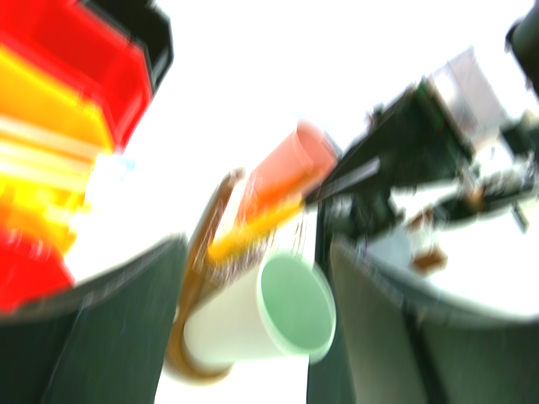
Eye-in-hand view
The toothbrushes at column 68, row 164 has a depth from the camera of thirty centimetres.
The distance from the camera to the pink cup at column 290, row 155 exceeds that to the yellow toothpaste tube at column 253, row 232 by six centimetres.
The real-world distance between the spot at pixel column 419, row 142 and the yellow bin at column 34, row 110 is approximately thirty-two centimetres.
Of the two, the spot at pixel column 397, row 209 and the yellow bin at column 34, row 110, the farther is the spot at pixel column 397, row 209.
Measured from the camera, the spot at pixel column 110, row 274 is ten centimetres away.
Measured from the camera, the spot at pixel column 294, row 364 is forty-four centimetres away.
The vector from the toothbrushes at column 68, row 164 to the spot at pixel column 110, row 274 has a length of twenty-five centimetres.
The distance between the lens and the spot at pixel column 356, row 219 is sixty centimetres.
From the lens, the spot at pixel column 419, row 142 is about twenty-two centimetres away.
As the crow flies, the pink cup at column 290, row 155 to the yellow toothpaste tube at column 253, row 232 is eleven centimetres.
